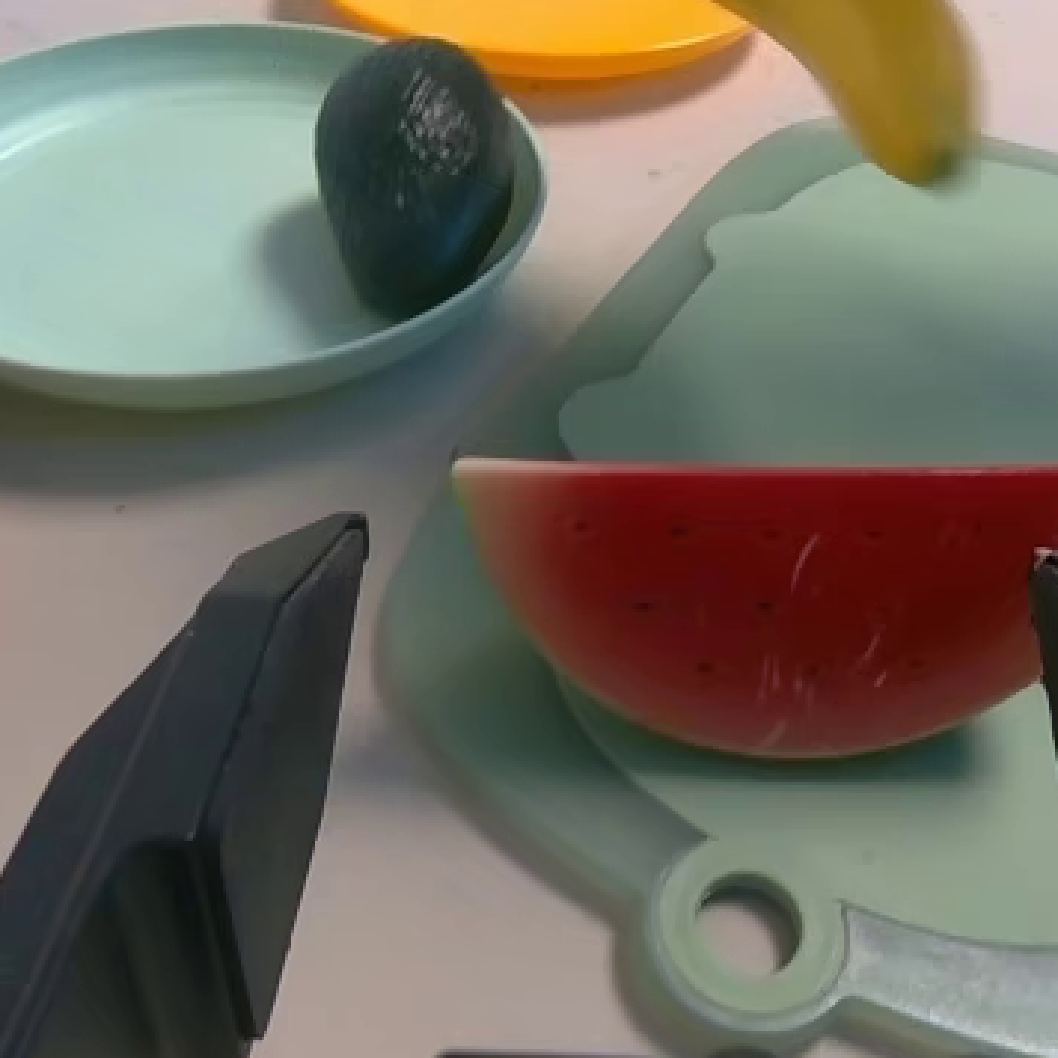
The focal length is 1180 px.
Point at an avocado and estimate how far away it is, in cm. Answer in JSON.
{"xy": [411, 123], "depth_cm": 33.4}
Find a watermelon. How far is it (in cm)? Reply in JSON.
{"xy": [750, 610], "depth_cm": 21.5}
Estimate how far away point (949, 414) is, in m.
0.328
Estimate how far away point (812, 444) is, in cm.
31.4
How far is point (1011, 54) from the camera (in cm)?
50.6
